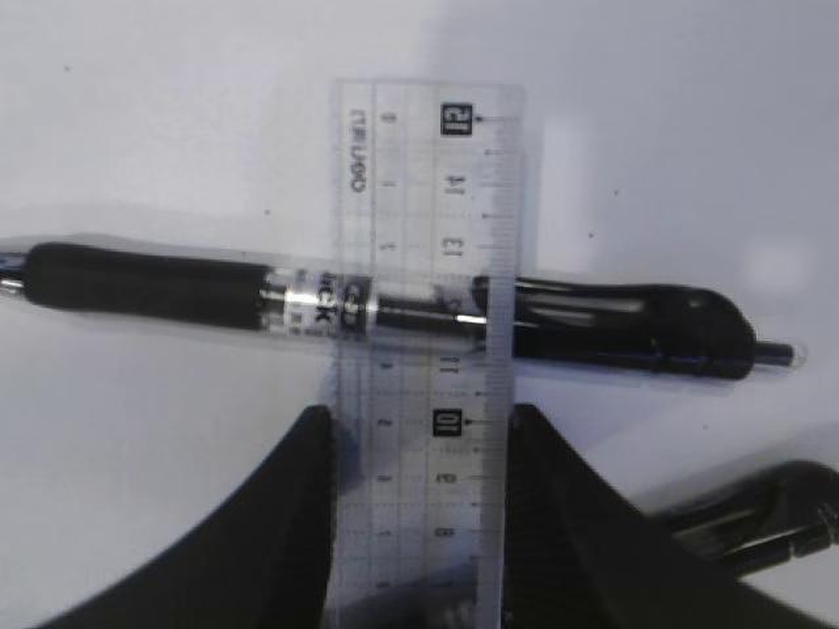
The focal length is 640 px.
Estimate how far the black pen @ (686, 330) sits to the left or right of the gripper tips. Tell me briefly.
Roughly 46 millimetres to the right.

alignment move for the ruler @ (426, 151)? Answer in a sentence.
The move is 2 millimetres to the right and 51 millimetres up.

How far away does the ruler @ (426, 151) sit from the point where this was shot? Tell me briefly.
104 millimetres from the camera.

